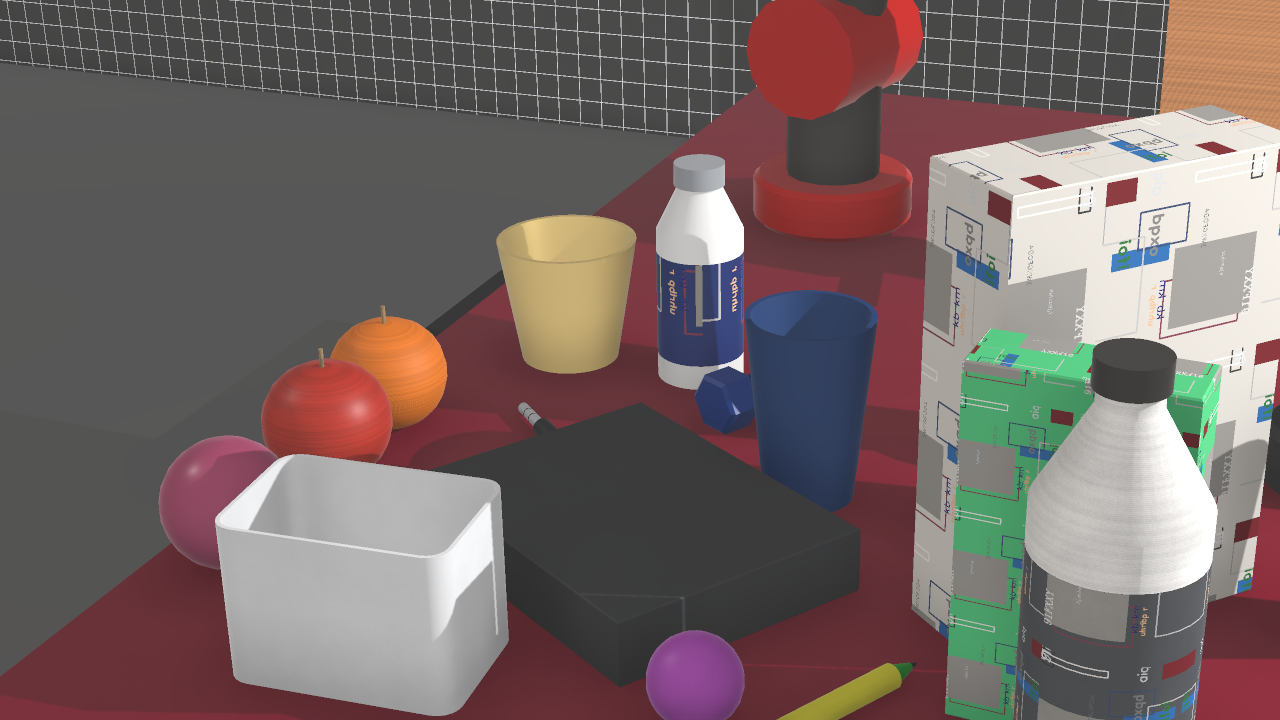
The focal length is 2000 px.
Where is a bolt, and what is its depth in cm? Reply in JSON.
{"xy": [726, 400], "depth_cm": 111.9}
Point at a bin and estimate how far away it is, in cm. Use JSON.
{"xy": [364, 595], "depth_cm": 86.5}
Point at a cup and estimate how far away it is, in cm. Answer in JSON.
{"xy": [568, 295], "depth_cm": 118.2}
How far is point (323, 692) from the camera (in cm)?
89.4
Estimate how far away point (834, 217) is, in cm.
139.8
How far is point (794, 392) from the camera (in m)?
1.008
